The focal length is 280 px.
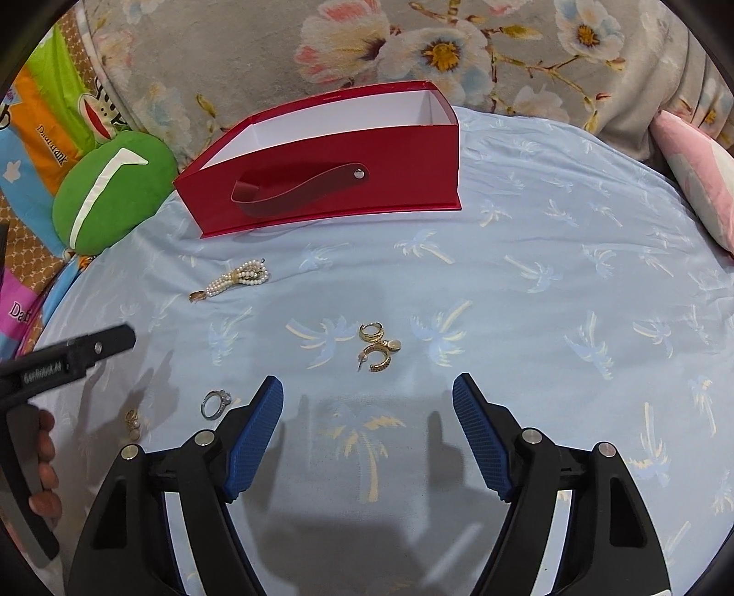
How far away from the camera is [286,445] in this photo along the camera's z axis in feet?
0.45

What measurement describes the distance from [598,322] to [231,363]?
10.35 inches

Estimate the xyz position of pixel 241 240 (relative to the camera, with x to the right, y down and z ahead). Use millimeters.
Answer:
(-141, -74, 288)

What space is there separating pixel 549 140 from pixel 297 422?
1.698 feet

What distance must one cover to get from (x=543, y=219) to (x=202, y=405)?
13.49 inches

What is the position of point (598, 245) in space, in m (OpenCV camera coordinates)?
(0.228, -0.063, 0.210)

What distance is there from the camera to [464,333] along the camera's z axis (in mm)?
171

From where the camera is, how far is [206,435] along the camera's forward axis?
7.1 centimetres

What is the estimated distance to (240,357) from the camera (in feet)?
0.60

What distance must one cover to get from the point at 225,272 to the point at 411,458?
23.5 centimetres

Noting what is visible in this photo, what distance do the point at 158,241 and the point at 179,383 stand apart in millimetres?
301

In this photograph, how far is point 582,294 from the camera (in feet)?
0.57

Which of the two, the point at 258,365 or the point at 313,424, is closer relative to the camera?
the point at 313,424

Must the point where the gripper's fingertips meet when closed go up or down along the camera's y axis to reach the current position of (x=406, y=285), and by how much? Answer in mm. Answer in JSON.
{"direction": "up", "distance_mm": 53}

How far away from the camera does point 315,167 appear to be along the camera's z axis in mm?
246

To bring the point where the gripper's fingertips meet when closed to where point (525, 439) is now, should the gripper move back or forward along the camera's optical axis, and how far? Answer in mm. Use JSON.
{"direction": "back", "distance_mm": 60}

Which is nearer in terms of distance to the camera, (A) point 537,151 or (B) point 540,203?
(B) point 540,203

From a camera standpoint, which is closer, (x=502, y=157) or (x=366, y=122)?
(x=502, y=157)

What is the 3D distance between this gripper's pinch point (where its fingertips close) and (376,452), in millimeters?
36

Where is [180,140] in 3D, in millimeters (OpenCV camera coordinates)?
(-441, -392, 474)

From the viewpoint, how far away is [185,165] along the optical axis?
0.54 m

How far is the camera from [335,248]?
0.25m

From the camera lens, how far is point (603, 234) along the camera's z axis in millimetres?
219

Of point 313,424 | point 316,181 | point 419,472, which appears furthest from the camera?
point 316,181

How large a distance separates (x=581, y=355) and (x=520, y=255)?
4.03 inches

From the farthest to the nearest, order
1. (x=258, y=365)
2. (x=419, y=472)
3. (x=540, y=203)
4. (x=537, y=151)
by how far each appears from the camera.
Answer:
(x=537, y=151)
(x=540, y=203)
(x=258, y=365)
(x=419, y=472)

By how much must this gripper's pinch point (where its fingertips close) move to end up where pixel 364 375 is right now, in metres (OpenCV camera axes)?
(-0.004, 0.003, 0.032)
